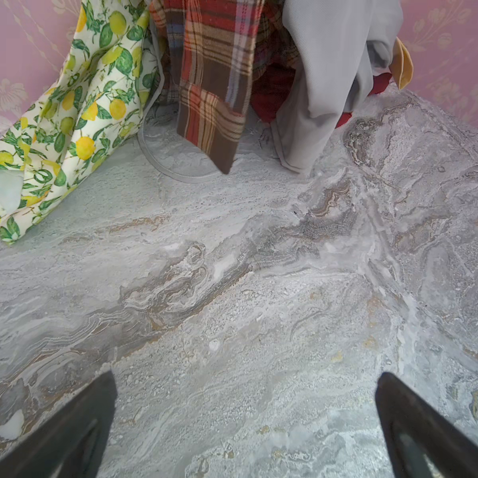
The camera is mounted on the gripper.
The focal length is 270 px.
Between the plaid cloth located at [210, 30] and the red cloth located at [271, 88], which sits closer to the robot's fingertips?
The plaid cloth
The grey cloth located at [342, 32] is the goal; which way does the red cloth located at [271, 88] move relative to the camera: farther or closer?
Closer
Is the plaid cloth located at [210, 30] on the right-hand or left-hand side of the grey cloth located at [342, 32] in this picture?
Left
